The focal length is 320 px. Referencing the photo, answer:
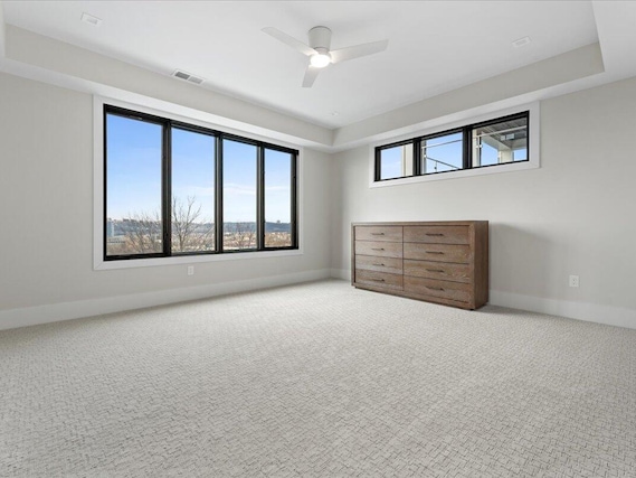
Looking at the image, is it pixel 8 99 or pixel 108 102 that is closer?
pixel 8 99

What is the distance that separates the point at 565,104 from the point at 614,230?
1383 mm

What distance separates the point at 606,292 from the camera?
3.26 meters

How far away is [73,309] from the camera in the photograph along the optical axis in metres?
3.17

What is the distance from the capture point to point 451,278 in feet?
12.5

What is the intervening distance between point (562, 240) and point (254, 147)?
13.7 ft

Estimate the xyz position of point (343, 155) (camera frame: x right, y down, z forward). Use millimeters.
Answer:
(462, -1546, 5871)

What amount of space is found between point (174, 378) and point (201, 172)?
3.06 m

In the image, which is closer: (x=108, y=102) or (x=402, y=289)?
(x=108, y=102)

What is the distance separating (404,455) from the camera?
53.0 inches

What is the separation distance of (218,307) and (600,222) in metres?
4.14

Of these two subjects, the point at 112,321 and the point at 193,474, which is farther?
the point at 112,321

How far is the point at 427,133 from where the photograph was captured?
183 inches

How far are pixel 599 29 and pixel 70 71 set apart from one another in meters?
4.38

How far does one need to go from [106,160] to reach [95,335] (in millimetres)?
1957

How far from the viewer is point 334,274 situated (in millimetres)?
6013

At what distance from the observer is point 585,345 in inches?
103

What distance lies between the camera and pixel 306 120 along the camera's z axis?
16.6 ft

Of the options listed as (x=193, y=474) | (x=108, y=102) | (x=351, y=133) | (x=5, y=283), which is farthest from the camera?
(x=351, y=133)

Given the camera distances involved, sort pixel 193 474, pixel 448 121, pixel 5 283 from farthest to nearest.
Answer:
pixel 448 121 > pixel 5 283 > pixel 193 474

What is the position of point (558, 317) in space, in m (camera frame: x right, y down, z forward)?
(2.52, 0.82, 3.46)

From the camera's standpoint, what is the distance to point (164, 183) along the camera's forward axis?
394 cm

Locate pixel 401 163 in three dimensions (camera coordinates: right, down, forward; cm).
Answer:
(131, -118, 508)
